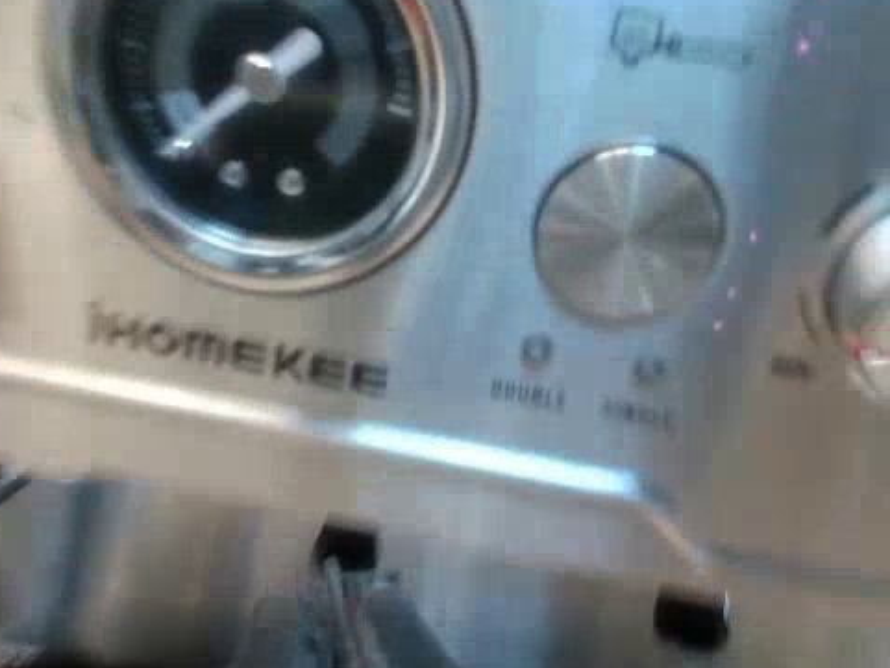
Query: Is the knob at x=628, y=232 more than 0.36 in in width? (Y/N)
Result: Y
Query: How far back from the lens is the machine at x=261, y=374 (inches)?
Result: 6.1 in
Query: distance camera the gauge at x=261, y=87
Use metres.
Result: 0.133 m
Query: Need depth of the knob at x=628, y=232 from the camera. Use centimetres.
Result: 13.3 cm
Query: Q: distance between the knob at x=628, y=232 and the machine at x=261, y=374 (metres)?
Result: 0.051 m
